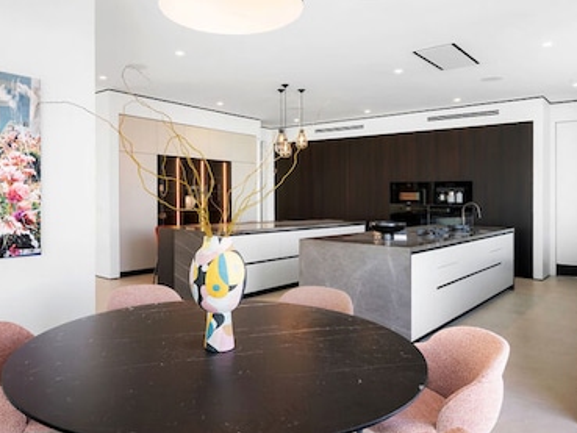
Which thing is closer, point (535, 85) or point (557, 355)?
point (557, 355)

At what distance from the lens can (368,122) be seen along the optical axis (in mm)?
10121

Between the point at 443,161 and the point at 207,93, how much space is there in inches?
172

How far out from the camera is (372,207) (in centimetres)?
1012

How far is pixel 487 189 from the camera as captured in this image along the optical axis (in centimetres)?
894

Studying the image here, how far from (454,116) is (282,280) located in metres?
4.53

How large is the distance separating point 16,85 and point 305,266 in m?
2.95

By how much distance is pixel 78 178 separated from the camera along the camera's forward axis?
344 centimetres

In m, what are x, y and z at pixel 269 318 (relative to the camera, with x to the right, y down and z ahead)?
(-0.09, 0.45, 2.24)

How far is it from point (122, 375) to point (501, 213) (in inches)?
330

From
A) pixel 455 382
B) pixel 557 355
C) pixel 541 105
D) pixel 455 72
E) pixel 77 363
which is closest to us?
pixel 77 363

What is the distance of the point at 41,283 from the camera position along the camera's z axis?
3203 mm

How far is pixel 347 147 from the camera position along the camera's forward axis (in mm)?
10360

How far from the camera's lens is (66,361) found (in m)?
1.56

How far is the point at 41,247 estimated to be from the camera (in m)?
3.20

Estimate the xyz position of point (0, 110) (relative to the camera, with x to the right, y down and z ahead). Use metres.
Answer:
(-1.76, -0.65, 2.98)

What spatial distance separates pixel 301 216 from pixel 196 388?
9.63 metres

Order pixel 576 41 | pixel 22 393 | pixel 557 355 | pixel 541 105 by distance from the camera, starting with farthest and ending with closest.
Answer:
pixel 541 105 > pixel 576 41 > pixel 557 355 > pixel 22 393

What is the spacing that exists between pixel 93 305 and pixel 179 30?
2785mm

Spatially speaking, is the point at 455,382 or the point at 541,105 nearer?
the point at 455,382

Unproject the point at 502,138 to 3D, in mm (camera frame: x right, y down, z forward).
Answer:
(3444, -1250, 8734)

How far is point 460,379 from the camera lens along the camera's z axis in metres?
2.06
